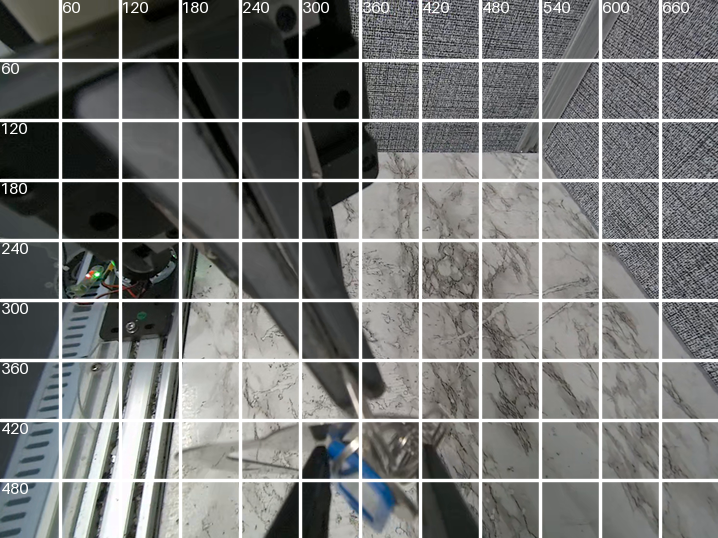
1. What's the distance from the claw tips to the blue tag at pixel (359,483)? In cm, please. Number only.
1.7
